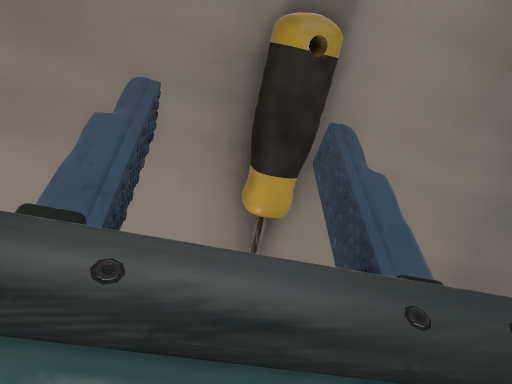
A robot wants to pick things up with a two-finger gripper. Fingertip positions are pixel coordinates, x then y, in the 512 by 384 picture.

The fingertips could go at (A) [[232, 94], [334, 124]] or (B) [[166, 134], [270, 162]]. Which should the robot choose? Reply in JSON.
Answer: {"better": "A", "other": "finger_hits_object"}

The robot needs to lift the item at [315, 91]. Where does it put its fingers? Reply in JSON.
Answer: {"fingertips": [[232, 109], [331, 130]]}

